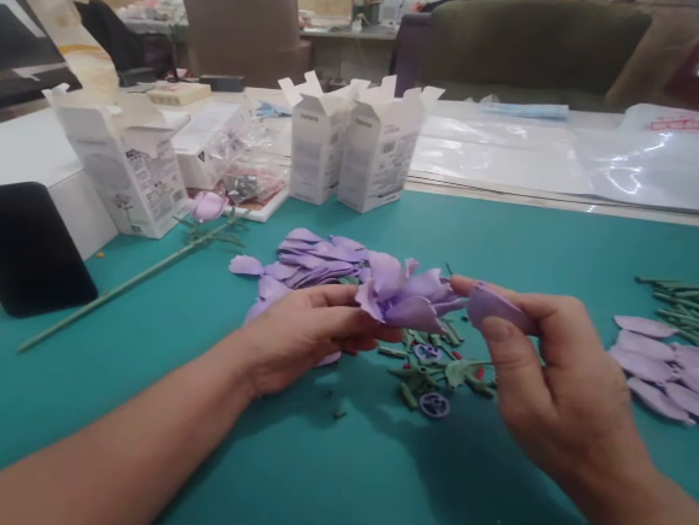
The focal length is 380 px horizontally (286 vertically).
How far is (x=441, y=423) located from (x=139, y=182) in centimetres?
42.6

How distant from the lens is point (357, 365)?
0.358 meters

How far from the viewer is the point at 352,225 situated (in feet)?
1.845

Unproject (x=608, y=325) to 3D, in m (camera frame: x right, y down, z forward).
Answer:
(0.261, 0.082, 0.428)

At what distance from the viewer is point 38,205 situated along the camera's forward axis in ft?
1.032

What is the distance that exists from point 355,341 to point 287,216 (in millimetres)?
297

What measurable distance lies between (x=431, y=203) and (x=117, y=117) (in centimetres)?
46.2

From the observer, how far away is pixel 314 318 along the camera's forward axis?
0.260 metres

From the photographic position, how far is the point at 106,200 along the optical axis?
16.88 inches

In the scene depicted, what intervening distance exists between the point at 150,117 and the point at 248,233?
0.220 meters

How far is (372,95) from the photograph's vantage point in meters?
0.441

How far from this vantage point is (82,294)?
14.75 inches

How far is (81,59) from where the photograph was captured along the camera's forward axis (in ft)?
2.393

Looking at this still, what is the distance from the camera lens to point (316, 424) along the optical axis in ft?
1.020

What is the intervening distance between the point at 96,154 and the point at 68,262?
0.153 metres

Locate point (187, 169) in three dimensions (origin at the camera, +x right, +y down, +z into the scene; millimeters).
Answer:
(-230, -174, 500)

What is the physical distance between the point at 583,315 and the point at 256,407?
0.246 meters

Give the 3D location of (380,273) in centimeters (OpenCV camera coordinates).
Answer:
(2.3, 1.0, 29.6)
